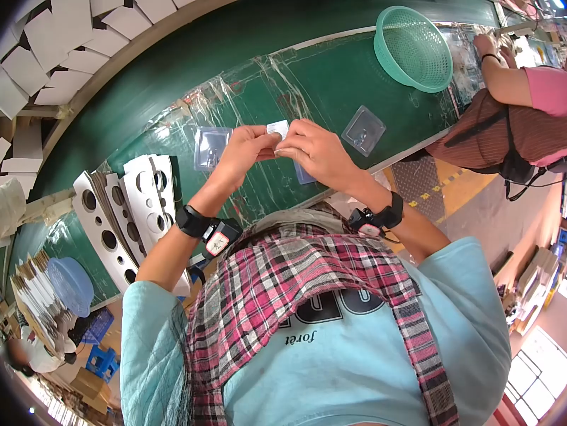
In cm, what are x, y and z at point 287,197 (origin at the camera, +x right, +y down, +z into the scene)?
(0.9, -4.2, 57.5)

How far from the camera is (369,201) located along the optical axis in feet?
1.016

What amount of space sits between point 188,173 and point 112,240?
0.893ft

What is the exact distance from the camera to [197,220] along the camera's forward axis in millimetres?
280

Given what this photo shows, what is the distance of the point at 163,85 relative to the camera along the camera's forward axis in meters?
0.445

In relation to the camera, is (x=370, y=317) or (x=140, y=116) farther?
(x=140, y=116)

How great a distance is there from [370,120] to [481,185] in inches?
71.79

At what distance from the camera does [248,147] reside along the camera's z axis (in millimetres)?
282

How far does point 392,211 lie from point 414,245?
0.083m

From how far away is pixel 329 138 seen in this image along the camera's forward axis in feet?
0.941

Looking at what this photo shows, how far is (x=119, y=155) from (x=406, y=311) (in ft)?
2.333

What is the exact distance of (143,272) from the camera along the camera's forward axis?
272mm

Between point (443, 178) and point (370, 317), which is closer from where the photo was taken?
point (370, 317)

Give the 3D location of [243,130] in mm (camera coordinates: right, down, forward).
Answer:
(-58, -115, 291)

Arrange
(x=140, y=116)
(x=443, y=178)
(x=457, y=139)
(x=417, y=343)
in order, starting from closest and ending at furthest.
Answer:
(x=417, y=343)
(x=140, y=116)
(x=457, y=139)
(x=443, y=178)

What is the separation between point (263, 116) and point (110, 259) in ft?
1.749

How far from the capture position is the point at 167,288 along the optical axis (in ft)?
0.964

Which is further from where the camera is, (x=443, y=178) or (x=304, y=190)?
(x=443, y=178)

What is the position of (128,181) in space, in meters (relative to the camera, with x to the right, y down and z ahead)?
(-0.413, -0.078, 0.470)

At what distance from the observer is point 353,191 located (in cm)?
30.4

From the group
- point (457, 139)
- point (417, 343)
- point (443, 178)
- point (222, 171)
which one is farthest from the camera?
point (443, 178)

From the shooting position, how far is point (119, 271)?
1.385 feet

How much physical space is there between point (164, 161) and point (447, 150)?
2.986 feet
